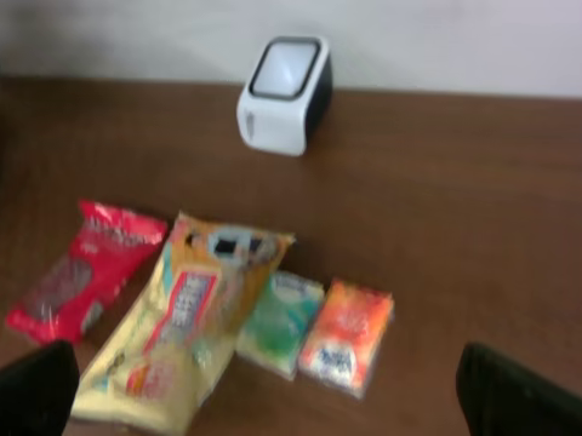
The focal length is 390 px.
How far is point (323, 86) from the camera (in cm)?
47.4
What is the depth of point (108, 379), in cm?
29.2
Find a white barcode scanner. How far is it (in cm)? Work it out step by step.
Pixel: (286, 92)
Opposite edges: (259, 149), (316, 37)
Apparent size = √((316 - 259)² + (149 - 37)²) = 126 px
Physical size ≈ 14.8 cm
Depth = focal length × physical size / apparent size = 390 × 14.8 / 126 = 45.8 cm
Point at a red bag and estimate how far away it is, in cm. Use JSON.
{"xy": [119, 237], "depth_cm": 41.5}
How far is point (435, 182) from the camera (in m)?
0.404
